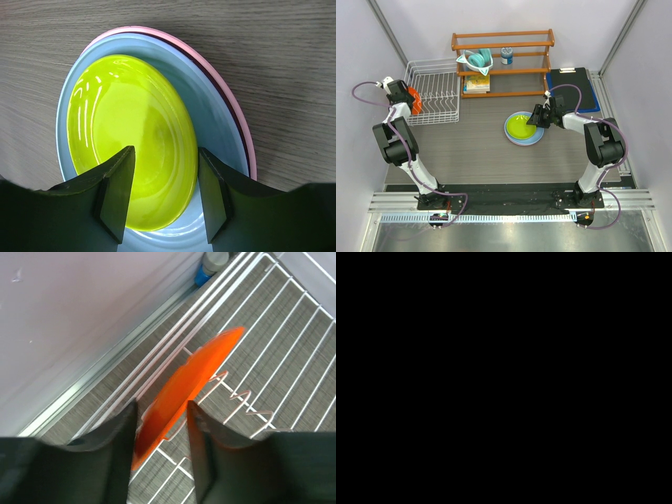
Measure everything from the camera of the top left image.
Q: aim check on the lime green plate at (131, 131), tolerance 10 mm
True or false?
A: false
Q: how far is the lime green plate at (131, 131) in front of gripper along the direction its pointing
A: 2.6 cm
